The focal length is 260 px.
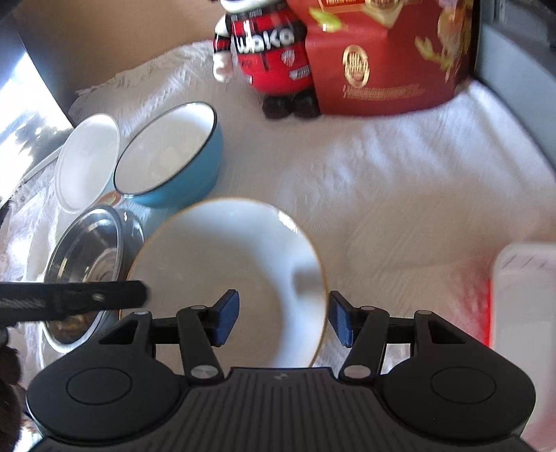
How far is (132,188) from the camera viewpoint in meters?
0.250

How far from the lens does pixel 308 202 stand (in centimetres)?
25.2

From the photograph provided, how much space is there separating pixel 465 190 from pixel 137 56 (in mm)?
544

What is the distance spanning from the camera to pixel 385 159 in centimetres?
24.8

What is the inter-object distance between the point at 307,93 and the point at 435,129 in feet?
0.533

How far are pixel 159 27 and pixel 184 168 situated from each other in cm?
31.8

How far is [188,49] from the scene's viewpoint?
1.069ft

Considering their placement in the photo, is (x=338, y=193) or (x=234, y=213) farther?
(x=338, y=193)

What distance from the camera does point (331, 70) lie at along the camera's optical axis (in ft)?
0.779

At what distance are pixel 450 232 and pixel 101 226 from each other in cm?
35.9

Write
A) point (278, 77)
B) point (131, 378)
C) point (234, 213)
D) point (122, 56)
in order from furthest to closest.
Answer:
point (122, 56) > point (278, 77) > point (234, 213) > point (131, 378)

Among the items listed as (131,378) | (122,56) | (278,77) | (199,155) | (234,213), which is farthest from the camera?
(122,56)

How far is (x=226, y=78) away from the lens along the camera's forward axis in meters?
0.268

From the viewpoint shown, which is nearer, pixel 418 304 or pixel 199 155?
pixel 418 304

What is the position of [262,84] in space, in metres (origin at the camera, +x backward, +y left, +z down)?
(-0.268, 0.020, -0.177)

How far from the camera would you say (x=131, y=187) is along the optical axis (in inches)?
9.93

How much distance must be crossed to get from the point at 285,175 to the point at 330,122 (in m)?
0.095

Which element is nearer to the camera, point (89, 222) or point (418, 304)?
point (418, 304)

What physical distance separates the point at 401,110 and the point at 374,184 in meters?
0.116

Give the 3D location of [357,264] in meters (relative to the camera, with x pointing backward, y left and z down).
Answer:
(-0.213, -0.066, 0.025)

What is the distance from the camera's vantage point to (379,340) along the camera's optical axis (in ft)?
0.227

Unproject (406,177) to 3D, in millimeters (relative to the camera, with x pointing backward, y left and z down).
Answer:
(-231, -125, -57)

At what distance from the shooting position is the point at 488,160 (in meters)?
0.201
